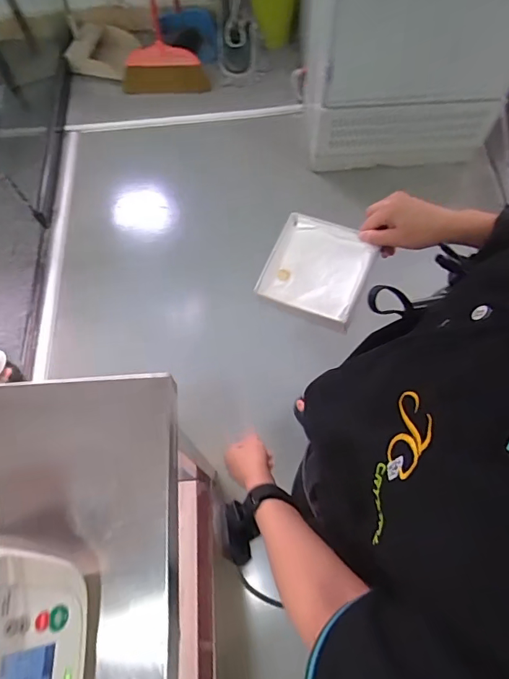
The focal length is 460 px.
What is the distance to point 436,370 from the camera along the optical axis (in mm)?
449

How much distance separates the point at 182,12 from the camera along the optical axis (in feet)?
5.98

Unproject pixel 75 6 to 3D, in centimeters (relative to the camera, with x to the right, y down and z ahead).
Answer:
(-75.1, -139.4, 191.0)

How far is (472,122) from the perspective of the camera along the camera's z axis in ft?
5.08

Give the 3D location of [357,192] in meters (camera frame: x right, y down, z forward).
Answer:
(0.443, -0.630, 1.960)

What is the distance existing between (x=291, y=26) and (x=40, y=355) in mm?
1620

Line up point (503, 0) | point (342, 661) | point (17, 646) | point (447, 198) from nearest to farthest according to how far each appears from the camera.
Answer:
point (342, 661) < point (17, 646) < point (503, 0) < point (447, 198)

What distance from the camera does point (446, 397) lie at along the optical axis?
438mm

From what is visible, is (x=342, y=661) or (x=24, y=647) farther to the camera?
(x=24, y=647)

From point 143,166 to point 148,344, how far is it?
76.6cm

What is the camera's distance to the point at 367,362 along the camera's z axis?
465mm

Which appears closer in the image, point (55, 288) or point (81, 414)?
point (81, 414)

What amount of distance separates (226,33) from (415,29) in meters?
0.88

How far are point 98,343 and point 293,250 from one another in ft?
3.48

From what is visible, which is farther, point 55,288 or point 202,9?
point 202,9

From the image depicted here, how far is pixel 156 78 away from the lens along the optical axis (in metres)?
1.84

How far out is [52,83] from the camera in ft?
5.85

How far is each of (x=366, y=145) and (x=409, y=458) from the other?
5.075ft

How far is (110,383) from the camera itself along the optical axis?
0.61 meters

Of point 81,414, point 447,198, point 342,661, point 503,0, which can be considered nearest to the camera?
point 342,661

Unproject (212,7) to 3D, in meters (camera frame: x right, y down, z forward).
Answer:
(-0.172, -1.367, 1.876)

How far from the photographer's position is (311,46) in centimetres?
174.3

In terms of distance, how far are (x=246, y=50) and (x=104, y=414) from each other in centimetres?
184.9
